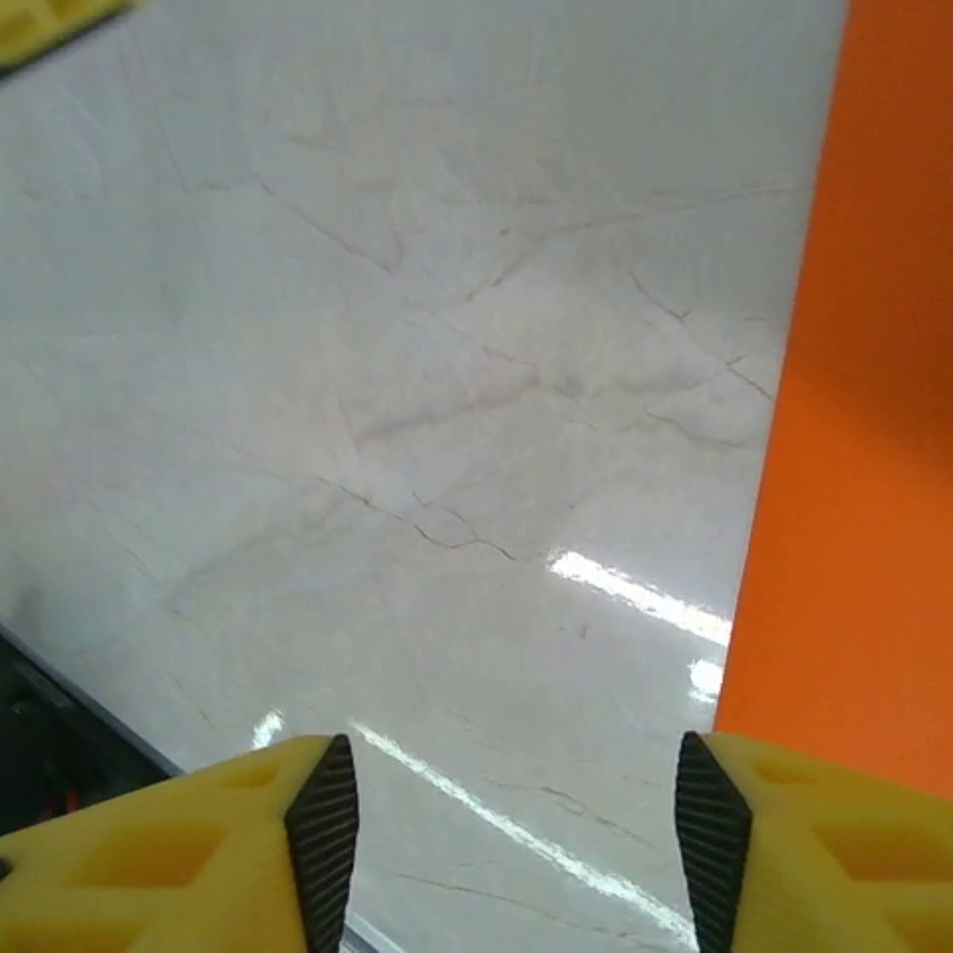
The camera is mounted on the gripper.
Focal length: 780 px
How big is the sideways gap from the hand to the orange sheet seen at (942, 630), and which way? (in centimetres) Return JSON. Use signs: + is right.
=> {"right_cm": 8.4}
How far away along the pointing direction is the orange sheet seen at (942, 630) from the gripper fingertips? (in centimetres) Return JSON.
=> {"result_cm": 5.6}
